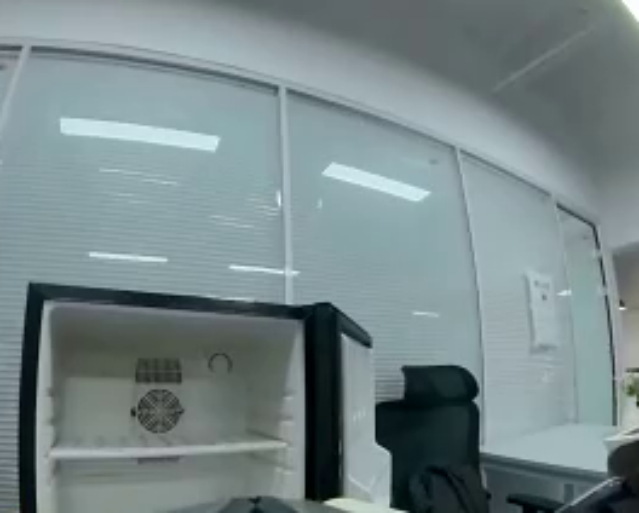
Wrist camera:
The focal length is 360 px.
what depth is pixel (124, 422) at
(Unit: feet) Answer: 1.7 ft
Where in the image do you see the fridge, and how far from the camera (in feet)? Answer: (168, 424), 1.8 ft
